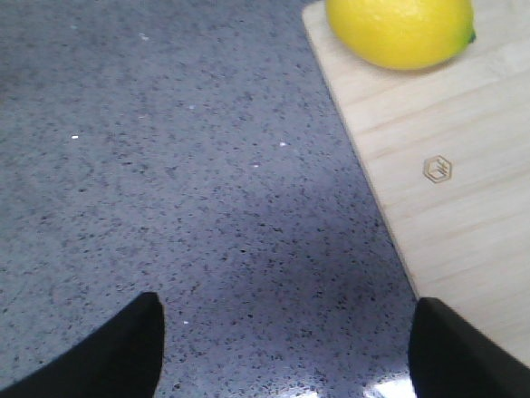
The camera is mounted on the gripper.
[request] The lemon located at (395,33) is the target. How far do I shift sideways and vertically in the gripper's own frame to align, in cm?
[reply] 6.0 right; 7.0 up
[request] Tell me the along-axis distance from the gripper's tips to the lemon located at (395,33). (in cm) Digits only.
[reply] 16.2
